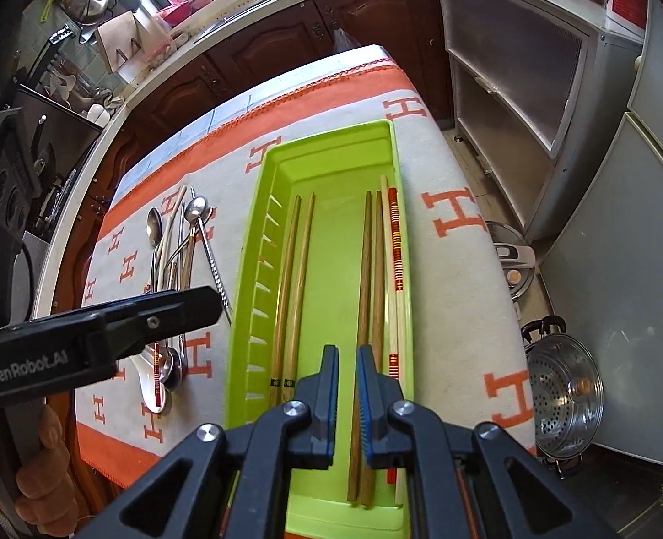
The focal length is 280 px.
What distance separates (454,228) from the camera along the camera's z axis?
19.4cm

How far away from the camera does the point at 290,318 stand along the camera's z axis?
0.211 m

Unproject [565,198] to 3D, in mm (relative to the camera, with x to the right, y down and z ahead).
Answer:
(532, -170, 461)

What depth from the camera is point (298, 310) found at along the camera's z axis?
0.209 meters

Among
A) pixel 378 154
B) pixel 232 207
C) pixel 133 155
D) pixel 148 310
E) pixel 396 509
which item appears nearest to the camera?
pixel 148 310

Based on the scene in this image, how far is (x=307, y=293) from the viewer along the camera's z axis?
0.216 m

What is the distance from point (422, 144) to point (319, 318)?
0.182 m

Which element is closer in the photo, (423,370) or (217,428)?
(217,428)

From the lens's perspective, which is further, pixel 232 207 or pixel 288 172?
pixel 232 207

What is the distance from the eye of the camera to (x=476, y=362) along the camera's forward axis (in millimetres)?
154

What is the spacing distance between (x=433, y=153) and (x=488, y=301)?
142 mm

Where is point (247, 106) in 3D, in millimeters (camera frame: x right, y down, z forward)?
(-145, -276, 400)

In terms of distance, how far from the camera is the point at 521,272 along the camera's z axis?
1.982 ft

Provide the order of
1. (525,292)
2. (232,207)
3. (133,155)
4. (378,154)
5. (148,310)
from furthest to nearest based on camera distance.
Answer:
1. (133,155)
2. (525,292)
3. (232,207)
4. (378,154)
5. (148,310)

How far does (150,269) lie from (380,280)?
301mm

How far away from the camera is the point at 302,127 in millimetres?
308

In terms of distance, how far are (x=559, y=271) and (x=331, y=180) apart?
2.081ft

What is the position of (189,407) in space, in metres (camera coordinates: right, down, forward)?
(-0.137, 0.128, 0.218)

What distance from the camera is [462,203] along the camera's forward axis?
199 millimetres

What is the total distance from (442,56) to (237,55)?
68.2 cm

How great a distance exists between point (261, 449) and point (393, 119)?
0.300 metres

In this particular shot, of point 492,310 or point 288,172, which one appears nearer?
point 492,310

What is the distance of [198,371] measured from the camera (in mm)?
228
